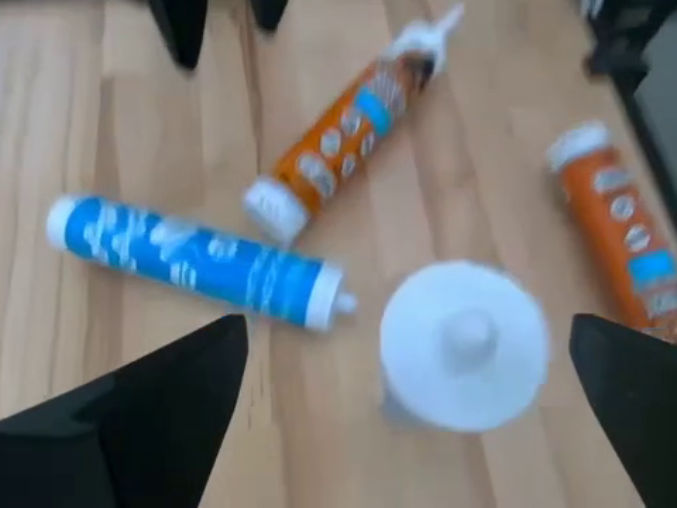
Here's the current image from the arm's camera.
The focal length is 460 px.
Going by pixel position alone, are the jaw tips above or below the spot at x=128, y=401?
above
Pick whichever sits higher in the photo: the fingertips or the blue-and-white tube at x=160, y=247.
the blue-and-white tube at x=160, y=247
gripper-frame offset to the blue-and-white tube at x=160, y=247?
158 mm to the left, 45 mm down, 203 mm forward
